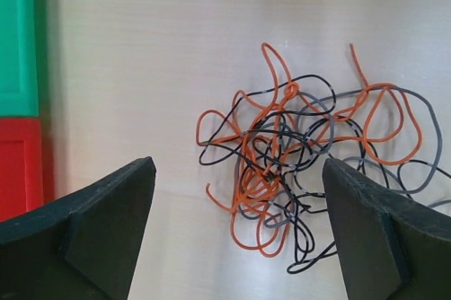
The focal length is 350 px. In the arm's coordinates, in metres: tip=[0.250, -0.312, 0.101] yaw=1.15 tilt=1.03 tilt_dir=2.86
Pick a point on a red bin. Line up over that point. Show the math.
Red bin: pixel (2, 183)
Spot straight below the gripper: (269, 166)
Offset right in the picture ≈ -0.166 m
Offset up in the picture ≈ -0.009 m
Picture right, in the arm's axes = (cos(yaw), sin(yaw)) = (cos(1.15), sin(1.15)) = (0.408, 0.913)
Picture up, in the arm's axes = (-sin(yaw), cos(yaw)) = (-0.913, 0.408)
Move = offset right * picture right + offset up * picture up = -0.166 * (0.408, 0.913) + (-0.009) * (-0.913, 0.408) = (-0.060, -0.155) m
New position = tip + move = (0.250, -0.312) + (-0.060, -0.155) = (0.190, -0.467) m
Distance to move = sqrt((-0.060)^2 + (-0.155)^2) = 0.166 m
Already lined up (within 0.02 m)? 0.166 >= 0.02, so no
